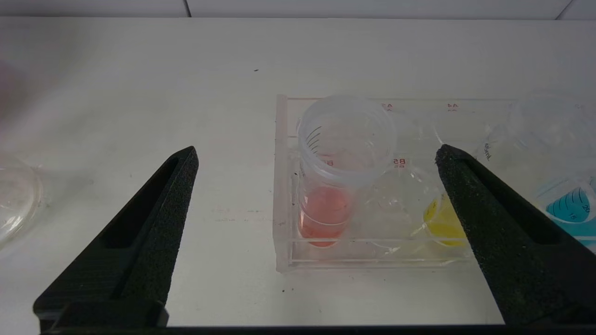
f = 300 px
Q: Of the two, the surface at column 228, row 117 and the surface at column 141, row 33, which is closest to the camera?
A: The surface at column 228, row 117
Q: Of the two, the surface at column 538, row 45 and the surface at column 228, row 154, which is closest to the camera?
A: The surface at column 228, row 154
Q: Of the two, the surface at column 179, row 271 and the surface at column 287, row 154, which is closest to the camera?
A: The surface at column 179, row 271
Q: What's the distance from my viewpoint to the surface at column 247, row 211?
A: 21.8 cm
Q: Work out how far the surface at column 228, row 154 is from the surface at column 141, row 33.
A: 18.2 cm
